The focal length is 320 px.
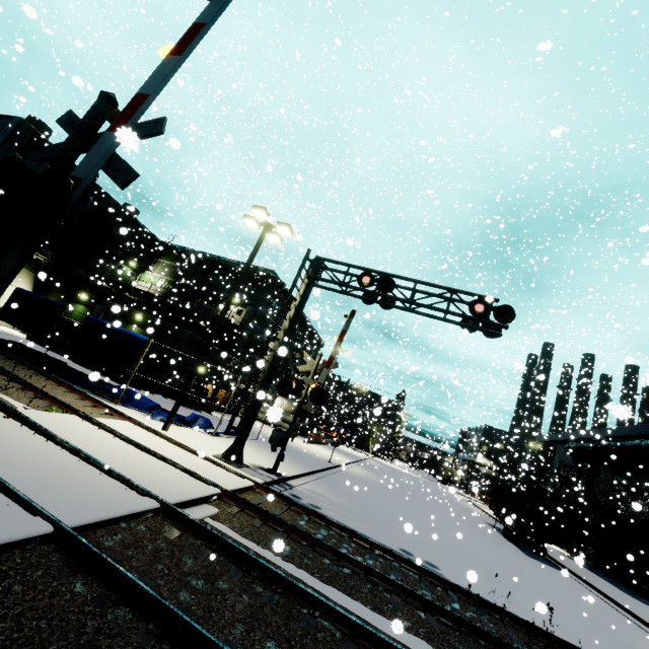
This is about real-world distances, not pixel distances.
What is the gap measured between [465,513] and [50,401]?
33.1 m

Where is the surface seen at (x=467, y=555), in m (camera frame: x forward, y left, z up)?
(13.78, -6.09, -9.80)

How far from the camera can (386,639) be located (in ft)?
15.5

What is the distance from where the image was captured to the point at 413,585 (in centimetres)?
786

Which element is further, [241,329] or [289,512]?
[241,329]

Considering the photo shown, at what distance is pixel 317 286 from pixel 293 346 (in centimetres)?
3228

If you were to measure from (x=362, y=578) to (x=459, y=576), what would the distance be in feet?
18.5

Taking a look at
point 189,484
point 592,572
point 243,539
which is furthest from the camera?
point 592,572

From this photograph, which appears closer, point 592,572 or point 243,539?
point 243,539

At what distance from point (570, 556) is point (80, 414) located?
37183 mm

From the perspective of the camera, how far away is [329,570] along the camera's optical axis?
6.83 metres

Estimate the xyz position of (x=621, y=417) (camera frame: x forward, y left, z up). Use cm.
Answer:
(362, -331, -104)

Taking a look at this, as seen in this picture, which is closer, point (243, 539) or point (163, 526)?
point (163, 526)

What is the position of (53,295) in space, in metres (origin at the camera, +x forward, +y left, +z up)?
(28.97, 24.22, 2.58)

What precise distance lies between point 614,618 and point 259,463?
15.8 m

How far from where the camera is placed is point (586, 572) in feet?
70.2

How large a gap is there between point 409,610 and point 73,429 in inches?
353

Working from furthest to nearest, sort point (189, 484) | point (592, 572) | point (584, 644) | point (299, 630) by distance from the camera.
1. point (592, 572)
2. point (584, 644)
3. point (189, 484)
4. point (299, 630)

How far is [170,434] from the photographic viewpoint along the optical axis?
1234 centimetres

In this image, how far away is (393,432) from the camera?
72875 mm

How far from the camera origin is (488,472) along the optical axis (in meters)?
68.1

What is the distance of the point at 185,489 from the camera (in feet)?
24.6

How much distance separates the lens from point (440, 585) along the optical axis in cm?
854
